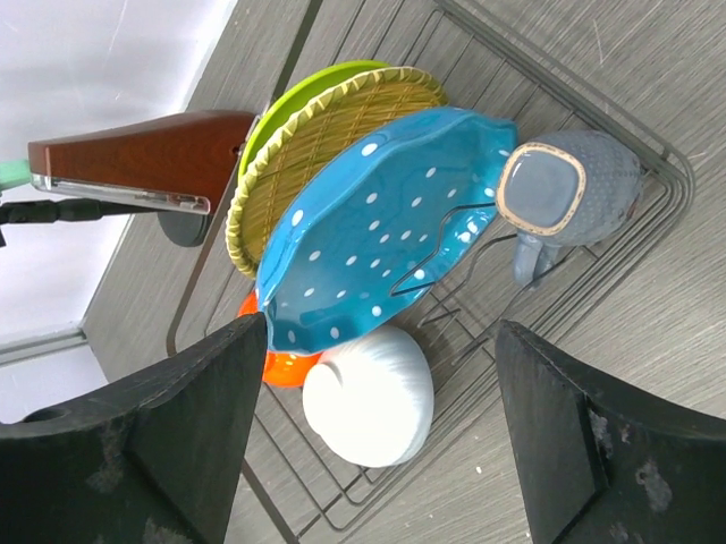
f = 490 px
Out of the white bowl at 369,390 and the orange bowl at 289,371, the one positioned farther from the gripper's fingertips is the orange bowl.
the location of the white bowl at 369,390 relative to the blue white-dotted plate at 355,231, in camera left/right, up/down, forward/back: 5 mm to the right, 110 mm down and 81 mm forward
